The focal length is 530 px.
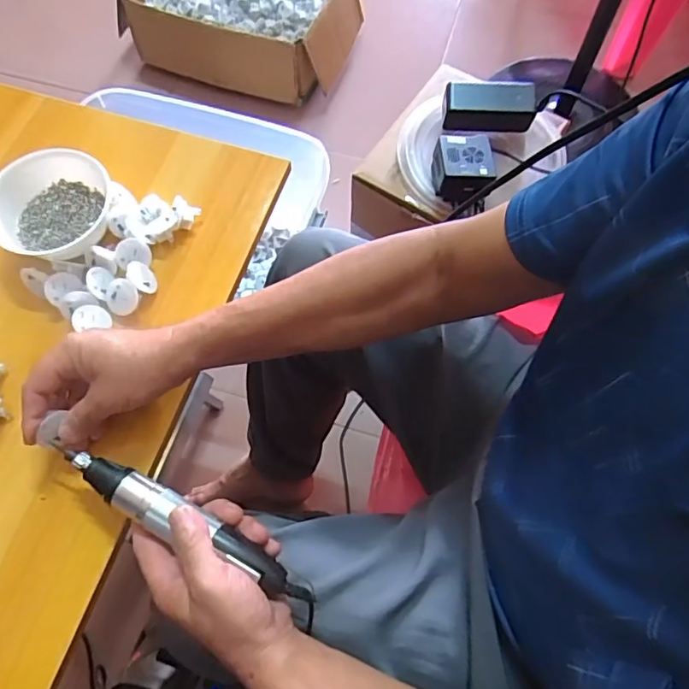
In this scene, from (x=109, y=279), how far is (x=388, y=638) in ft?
1.308

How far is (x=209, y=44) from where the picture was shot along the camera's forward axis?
1072 millimetres

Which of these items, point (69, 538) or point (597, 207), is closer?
point (597, 207)

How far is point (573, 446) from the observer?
35.2 centimetres

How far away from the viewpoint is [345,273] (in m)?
0.423

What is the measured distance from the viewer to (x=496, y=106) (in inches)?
29.20

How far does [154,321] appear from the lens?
19.86 inches

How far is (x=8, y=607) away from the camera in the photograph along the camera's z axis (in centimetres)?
40.9

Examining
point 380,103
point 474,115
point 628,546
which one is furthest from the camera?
point 380,103

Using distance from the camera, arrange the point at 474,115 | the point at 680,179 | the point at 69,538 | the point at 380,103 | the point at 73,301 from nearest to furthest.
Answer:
the point at 680,179 → the point at 69,538 → the point at 73,301 → the point at 474,115 → the point at 380,103

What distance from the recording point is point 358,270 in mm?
423

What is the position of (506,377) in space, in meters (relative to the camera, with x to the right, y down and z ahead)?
(0.161, 0.033, 0.529)

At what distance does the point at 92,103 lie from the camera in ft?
2.874

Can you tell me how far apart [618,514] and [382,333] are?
21.7 cm

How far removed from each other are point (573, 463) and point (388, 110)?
49.09 inches

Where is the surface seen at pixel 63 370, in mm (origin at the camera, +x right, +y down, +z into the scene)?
(-217, 20, 411)

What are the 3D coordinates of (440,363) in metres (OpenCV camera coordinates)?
(0.097, 0.019, 0.538)

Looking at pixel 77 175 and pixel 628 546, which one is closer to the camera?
pixel 628 546

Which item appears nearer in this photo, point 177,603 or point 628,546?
point 628,546

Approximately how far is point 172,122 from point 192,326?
24.70 inches

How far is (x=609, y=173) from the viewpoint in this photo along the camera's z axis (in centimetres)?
30.1

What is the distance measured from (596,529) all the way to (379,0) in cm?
121.7

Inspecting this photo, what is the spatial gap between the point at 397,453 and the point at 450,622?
247 millimetres
